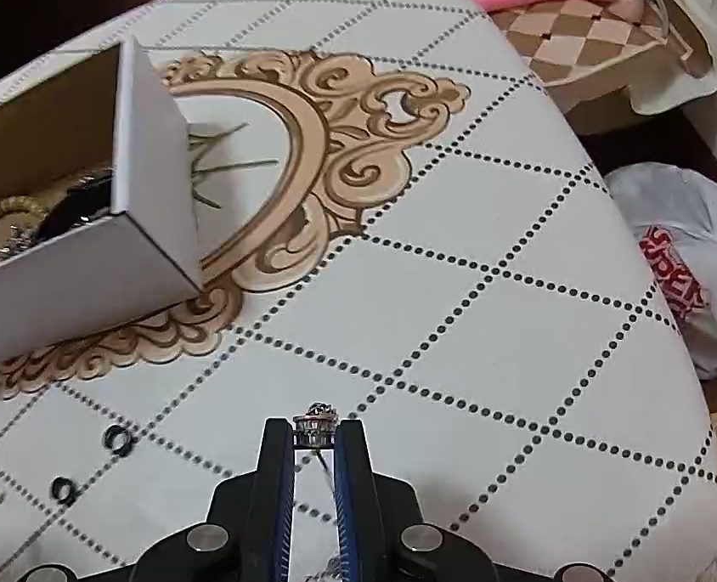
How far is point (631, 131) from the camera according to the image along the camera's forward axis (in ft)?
2.315

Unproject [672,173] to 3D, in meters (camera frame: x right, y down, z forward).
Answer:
(0.403, -0.149, 0.571)

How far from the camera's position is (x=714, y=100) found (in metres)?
0.571

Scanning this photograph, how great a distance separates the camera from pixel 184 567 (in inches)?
2.52

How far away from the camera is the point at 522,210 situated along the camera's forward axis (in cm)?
22.2

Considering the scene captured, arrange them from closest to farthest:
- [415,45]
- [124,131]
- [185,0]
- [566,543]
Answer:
[566,543] < [124,131] < [415,45] < [185,0]

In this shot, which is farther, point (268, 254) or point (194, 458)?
point (268, 254)

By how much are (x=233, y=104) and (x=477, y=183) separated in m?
0.147

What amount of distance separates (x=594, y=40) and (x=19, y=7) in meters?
1.918

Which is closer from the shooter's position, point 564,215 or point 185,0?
point 564,215

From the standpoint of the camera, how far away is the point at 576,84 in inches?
21.36

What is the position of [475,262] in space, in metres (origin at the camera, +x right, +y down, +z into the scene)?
(0.049, -0.012, 0.215)

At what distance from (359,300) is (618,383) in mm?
110

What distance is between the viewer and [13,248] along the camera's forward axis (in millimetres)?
263

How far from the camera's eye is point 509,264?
0.697ft

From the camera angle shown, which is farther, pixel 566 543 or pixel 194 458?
pixel 194 458

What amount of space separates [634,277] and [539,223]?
48 mm

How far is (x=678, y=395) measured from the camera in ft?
0.577

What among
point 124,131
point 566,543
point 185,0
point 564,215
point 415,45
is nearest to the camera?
point 566,543

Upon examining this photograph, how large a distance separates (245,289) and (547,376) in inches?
5.20

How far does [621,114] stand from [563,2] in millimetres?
169

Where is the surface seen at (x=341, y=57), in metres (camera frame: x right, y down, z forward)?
(-0.008, -0.136, 0.285)

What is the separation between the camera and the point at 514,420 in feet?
0.607
